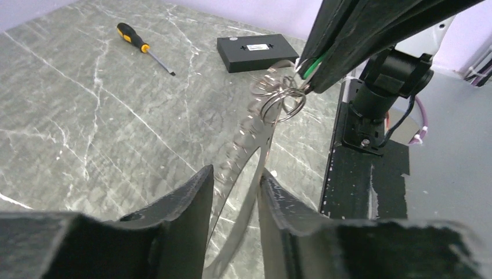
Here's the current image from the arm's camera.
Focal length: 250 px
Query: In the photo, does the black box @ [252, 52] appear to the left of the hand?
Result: no
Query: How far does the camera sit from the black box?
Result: Somewhere near 53.1 cm.
